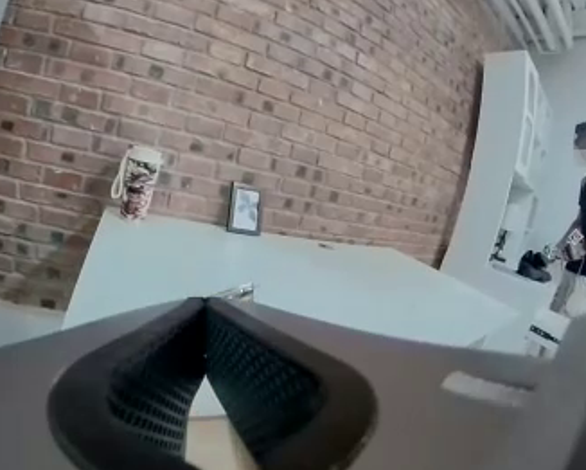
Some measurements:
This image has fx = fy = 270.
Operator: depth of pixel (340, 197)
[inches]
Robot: 41.3
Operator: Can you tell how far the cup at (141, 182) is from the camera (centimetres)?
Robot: 54.3
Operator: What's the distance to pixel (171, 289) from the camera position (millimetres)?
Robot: 403
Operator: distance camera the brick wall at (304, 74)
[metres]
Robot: 0.793
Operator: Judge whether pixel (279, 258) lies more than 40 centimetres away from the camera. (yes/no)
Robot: yes
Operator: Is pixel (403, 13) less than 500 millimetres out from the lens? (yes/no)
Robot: no
